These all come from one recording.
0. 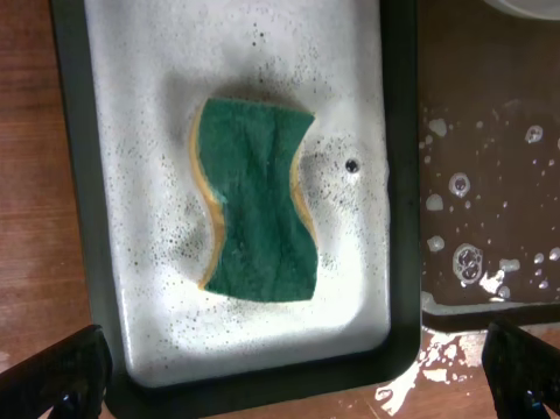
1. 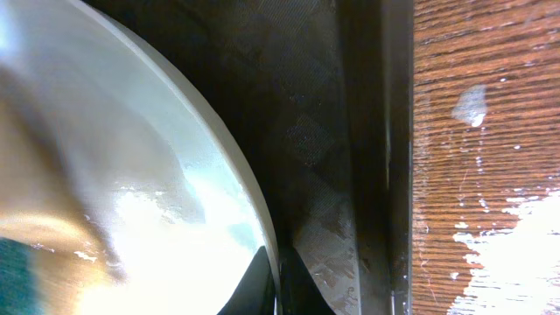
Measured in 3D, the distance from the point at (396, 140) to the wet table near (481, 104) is 21 mm.
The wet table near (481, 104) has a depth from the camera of 67 mm.
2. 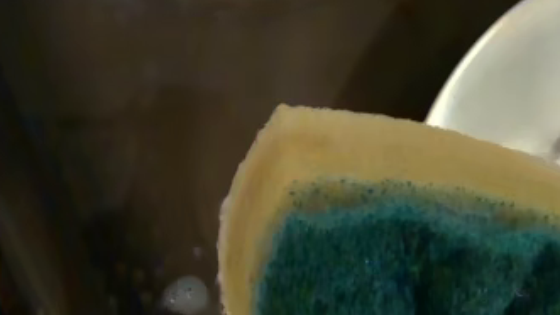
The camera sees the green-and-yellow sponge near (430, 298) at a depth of 94 mm.
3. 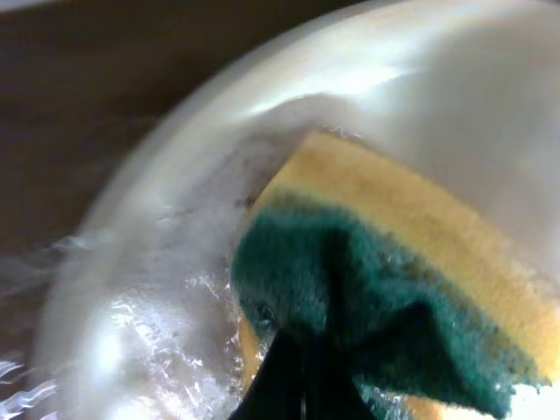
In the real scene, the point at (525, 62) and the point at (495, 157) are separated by 29 mm, point to point.
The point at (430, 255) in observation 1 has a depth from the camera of 85 mm.
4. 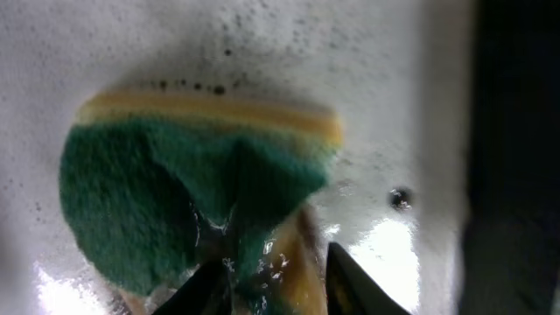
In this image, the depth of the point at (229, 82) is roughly 90 mm.
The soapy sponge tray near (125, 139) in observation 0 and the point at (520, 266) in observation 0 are 297 mm apart.
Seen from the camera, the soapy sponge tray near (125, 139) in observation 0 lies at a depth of 226 mm.
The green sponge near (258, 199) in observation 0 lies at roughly 220 mm from the camera.
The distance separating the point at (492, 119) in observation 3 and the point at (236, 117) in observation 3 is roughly 74 mm.
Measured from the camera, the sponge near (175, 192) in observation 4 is 79 mm away.
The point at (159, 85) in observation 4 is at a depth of 88 mm.
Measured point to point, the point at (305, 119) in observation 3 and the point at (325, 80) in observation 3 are 11 mm apart.
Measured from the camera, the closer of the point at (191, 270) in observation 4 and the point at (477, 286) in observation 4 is the point at (191, 270) in observation 4.
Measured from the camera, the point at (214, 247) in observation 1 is 105 mm away.
